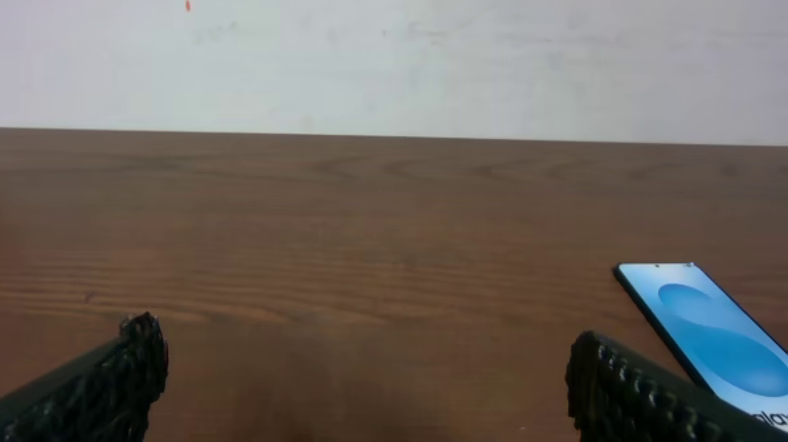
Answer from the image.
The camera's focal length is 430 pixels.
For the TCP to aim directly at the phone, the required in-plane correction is 24.9 cm right and 15.1 cm down.
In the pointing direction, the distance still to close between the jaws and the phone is 14.3 cm.
